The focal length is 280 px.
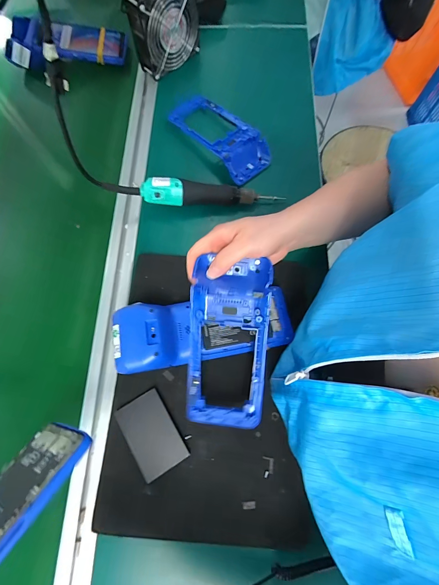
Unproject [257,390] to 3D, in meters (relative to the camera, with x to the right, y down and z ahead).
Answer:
(0.042, 0.110, 0.313)

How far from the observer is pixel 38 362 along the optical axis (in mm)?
723

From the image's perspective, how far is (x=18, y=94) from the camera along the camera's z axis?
2.436 ft

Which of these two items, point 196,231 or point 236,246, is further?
point 196,231

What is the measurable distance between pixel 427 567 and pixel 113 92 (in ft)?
2.89

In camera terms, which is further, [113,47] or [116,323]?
[113,47]

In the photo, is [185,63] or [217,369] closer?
[217,369]

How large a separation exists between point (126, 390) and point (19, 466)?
128 mm

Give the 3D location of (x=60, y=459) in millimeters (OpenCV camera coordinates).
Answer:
(-134, 141, 236)

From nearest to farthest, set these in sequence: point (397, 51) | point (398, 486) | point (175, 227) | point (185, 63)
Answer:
point (398, 486)
point (175, 227)
point (185, 63)
point (397, 51)

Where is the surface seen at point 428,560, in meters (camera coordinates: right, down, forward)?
(0.128, 0.165, 0.173)

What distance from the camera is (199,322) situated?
0.30 metres

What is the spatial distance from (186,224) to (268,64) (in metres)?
0.49

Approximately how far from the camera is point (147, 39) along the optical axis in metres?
0.47

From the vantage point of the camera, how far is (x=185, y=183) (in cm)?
42.7

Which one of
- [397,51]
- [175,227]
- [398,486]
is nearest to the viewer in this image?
[398,486]

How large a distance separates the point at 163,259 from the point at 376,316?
0.30m

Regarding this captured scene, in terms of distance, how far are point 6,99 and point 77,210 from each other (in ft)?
1.17

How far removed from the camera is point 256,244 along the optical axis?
11.44 inches

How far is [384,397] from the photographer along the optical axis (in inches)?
7.89

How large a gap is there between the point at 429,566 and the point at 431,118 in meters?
1.65

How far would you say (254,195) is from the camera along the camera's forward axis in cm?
44.5

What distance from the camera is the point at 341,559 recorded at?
208 millimetres
